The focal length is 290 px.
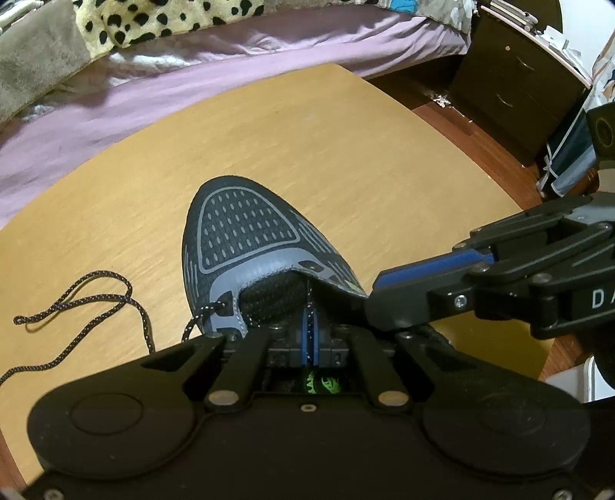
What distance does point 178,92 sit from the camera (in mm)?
335

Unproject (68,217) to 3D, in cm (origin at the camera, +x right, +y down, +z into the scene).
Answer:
(-24.5, -3.0, 21.4)

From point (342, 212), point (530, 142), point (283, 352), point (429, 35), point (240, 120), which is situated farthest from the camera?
point (530, 142)

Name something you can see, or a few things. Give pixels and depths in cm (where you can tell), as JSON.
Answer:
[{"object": "dark grey mesh shoe", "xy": [250, 239]}, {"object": "dark cabinet", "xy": [519, 89], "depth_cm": 71.0}, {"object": "loose lace", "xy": [94, 298]}, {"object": "purple sheet", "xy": [192, 77], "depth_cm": 34.3}, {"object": "wooden table", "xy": [346, 146], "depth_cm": 30.1}]

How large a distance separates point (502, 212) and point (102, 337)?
430mm

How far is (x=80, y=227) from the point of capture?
212 millimetres

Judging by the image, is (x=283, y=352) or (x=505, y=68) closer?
(x=283, y=352)

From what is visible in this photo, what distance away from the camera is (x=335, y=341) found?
0.345 feet

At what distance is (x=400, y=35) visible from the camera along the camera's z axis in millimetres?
571

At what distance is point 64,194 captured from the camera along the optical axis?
226mm

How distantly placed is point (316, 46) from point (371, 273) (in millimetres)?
485

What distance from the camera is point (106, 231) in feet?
0.703

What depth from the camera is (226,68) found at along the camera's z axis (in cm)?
37.2

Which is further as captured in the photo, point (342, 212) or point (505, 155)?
point (505, 155)

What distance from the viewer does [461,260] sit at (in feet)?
0.359

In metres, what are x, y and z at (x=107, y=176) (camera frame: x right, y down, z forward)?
(-0.215, -0.076, 0.243)

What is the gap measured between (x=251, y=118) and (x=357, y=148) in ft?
0.418

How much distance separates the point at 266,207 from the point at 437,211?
186 mm
